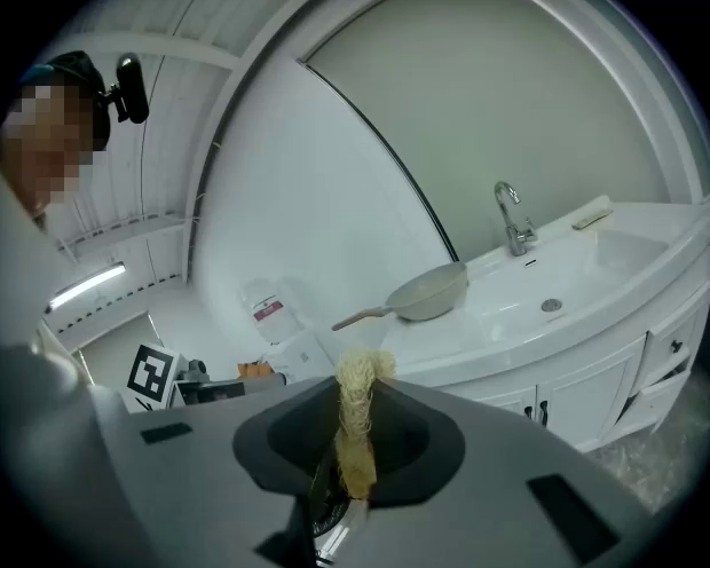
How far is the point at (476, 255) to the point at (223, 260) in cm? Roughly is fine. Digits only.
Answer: 205
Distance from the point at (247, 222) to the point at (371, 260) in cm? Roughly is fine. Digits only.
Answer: 100
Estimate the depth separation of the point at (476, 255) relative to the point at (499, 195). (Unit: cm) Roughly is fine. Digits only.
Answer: 28
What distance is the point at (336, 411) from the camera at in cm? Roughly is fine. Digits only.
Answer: 9
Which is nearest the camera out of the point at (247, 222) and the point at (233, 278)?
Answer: point at (247, 222)
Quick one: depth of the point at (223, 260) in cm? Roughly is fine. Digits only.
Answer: 150
